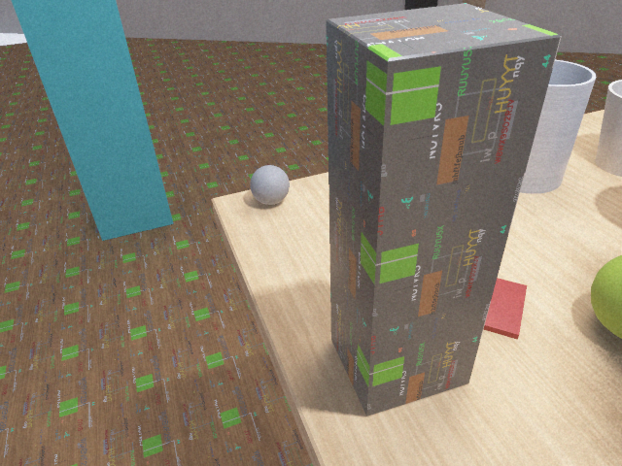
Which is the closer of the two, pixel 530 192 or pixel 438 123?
pixel 438 123

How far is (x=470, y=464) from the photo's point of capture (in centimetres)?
26.7

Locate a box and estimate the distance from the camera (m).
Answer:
(424,186), 0.201 m

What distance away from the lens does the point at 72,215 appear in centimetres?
184.3

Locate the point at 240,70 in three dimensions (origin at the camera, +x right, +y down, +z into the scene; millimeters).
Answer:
(-472, -1090, 3181)

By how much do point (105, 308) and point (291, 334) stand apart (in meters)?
1.25

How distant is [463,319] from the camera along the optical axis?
10.46 inches

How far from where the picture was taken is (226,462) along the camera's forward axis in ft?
3.40

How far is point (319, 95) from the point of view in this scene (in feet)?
9.05

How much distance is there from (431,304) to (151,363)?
3.808ft

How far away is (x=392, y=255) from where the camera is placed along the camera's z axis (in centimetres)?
21.9

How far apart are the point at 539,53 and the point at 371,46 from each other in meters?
0.07

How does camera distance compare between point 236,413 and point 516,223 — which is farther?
point 236,413

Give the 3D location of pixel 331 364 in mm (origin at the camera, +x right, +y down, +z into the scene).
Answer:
(14, 90, 326)

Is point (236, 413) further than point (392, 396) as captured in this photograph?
Yes

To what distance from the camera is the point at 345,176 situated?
0.23 m

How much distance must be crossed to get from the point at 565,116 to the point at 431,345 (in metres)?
0.29

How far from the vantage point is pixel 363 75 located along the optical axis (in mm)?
186
